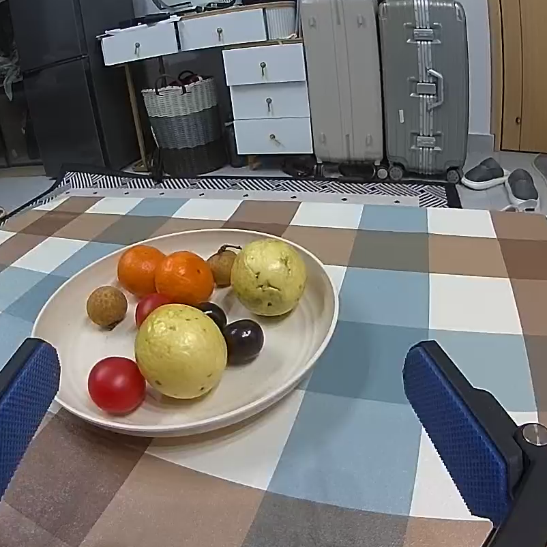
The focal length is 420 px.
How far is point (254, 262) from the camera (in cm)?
26.3
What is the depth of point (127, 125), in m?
2.221
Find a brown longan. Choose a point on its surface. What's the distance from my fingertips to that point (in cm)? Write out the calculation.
Where the fingertips would meet: at (235, 344), depth ~ 12.9 cm
Brown longan: at (107, 305), depth ~ 28.2 cm
Forward = object depth - fingertip depth = 28.2 - 12.9 = 15.3 cm
Right of the fingertips ~ -8.9 cm
Down from the fingertips ~ 1.7 cm
Distance = sqrt(forward**2 + right**2 + down**2) = sqrt(15.3**2 + (-8.9)**2 + 1.7**2) = 17.8 cm
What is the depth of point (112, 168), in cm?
219.7
